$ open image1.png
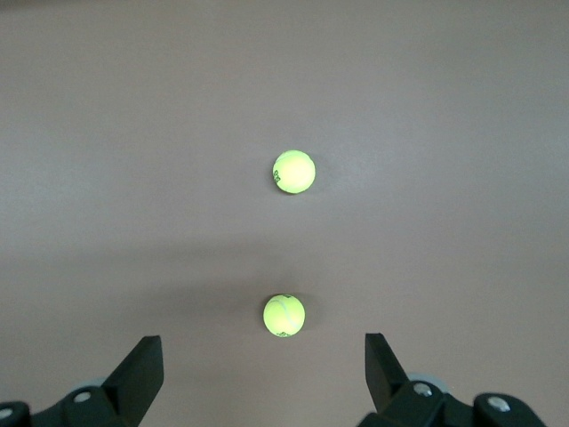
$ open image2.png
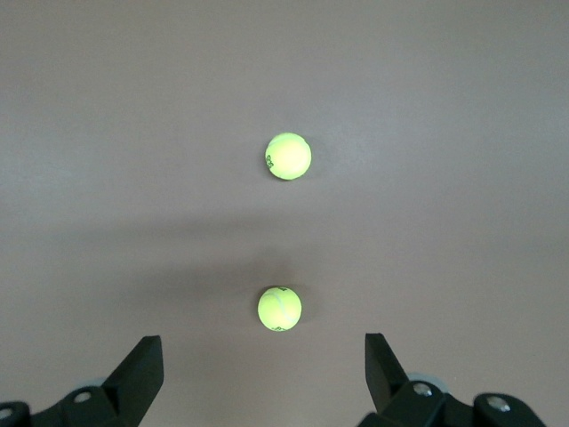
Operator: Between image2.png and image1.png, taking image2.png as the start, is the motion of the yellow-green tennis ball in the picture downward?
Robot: yes
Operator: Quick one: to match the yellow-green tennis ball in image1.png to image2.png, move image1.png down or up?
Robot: up
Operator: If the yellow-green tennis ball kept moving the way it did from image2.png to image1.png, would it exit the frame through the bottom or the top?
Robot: the bottom
